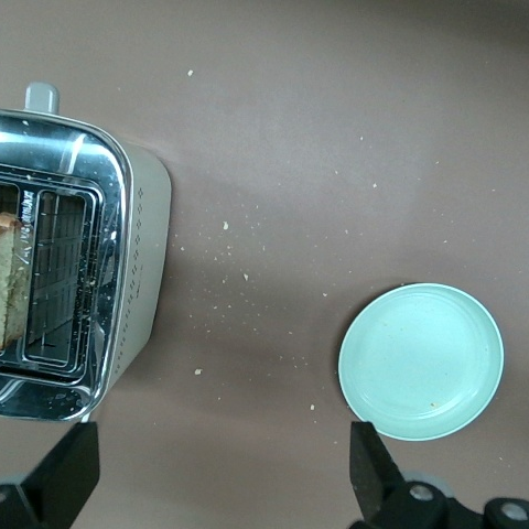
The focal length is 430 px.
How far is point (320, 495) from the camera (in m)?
0.562
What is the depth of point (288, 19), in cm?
47.5
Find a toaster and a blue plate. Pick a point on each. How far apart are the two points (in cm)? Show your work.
Toaster: at (88, 193), depth ≈ 32.4 cm
Blue plate: at (421, 353), depth ≈ 52.5 cm
Difference across the image ≈ 37.0 cm
Depth difference = 52.5 − 32.4 = 20.1 cm
Straight-line distance = √(difference across the image² + depth difference²) = √(37.0² + 20.1²) = 42.1 cm
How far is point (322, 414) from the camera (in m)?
0.544
